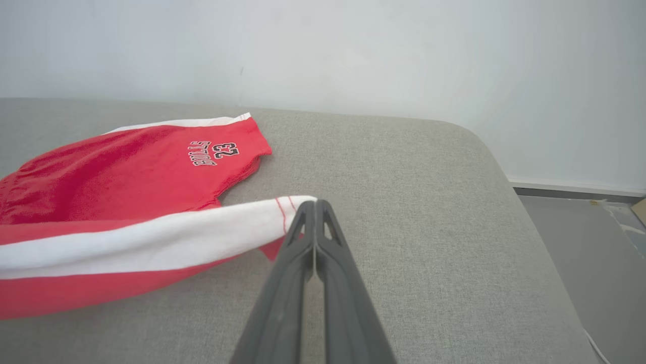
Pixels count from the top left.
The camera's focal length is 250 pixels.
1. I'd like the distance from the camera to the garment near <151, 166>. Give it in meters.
0.315m
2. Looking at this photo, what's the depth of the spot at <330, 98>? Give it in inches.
22.0in
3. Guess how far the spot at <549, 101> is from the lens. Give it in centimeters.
52.9cm
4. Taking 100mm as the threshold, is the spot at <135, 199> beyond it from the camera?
Yes
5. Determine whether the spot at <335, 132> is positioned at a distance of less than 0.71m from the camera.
Yes
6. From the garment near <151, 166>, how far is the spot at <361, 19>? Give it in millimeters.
426mm
